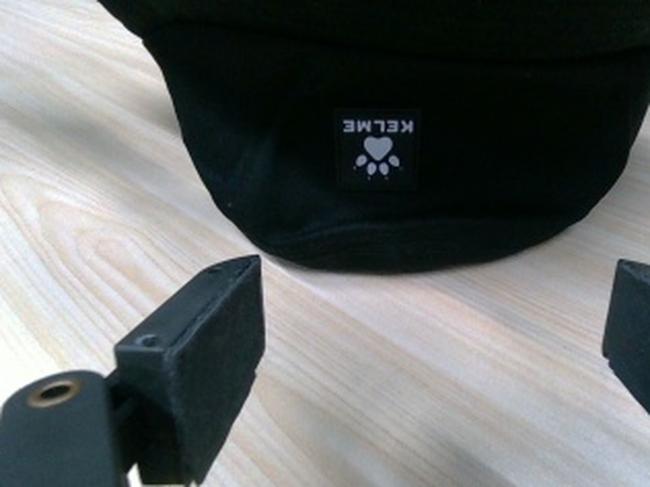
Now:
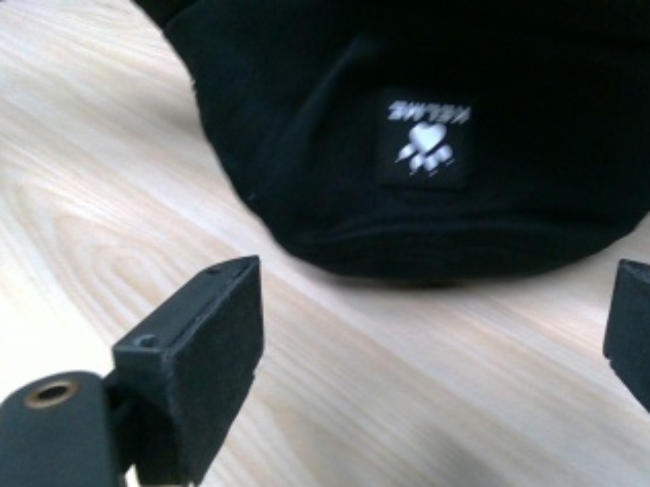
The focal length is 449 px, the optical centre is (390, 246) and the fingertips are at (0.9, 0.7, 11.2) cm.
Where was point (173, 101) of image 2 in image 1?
[153, 90]
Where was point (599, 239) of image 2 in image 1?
[554, 226]
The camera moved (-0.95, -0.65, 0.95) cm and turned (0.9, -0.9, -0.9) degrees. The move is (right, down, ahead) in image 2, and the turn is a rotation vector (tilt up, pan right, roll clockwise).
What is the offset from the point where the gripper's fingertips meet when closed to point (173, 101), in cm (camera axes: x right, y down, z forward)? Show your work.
Match in image 1: (153, 90)
Lens distortion: small
Without the rotation = (153, 90) rotated by (-0.9, 0.9, 0.9) degrees = (166, 95)
Disparity in x = 166 - 173 = -7 px, too small to triangulate
Depth by eye ≈ 30.1 cm
Right of the camera = (x - centre x) · depth / focal length = (173 - 390) · 30.1 / 449 = -14.5 cm
Down from the camera = (y - centre y) · depth / focal length = (101 - 246) · 30.1 / 449 = -9.7 cm
From the fingertips = (right, down, depth) - fingertips = (-14.5, -9.7, 30.1) - (0.9, 0.7, 11.2) = (-15.4, -10.4, 18.9) cm
Would the fingertips close on that exact spot? no
